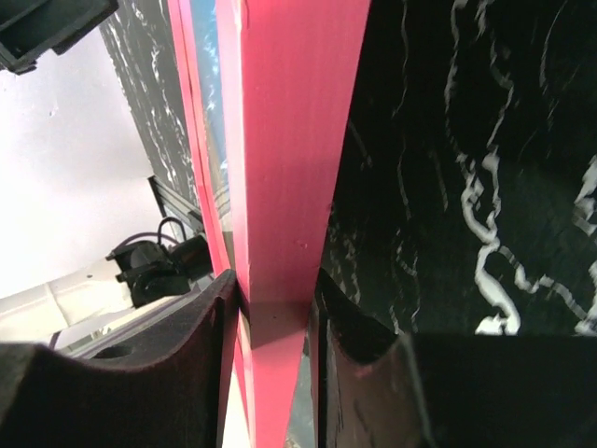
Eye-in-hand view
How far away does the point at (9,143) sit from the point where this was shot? 681 millimetres
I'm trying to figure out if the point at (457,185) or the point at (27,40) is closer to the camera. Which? the point at (457,185)
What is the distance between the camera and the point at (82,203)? 780 millimetres
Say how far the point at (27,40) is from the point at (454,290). 337 millimetres
